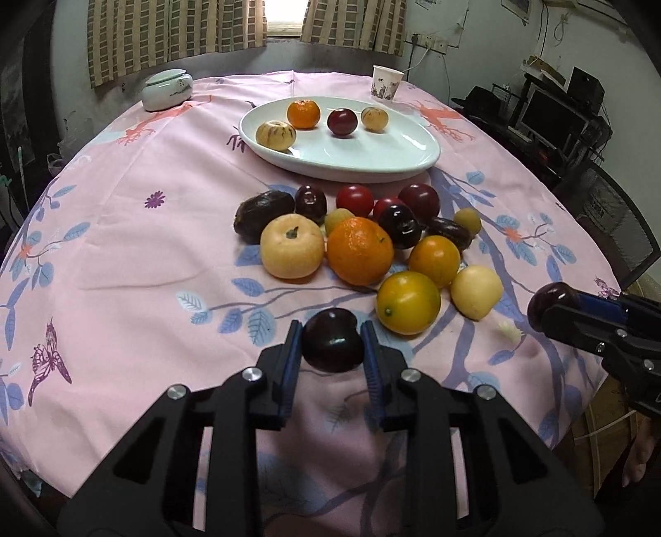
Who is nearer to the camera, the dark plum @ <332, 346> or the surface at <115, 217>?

The dark plum @ <332, 346>

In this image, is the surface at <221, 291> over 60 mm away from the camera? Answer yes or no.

Yes

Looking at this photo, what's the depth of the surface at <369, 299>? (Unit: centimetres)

16.4 cm

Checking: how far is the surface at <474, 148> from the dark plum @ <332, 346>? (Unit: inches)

17.5 in

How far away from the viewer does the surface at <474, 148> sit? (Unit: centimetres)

37.3 cm

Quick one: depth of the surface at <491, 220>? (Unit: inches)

9.8 in

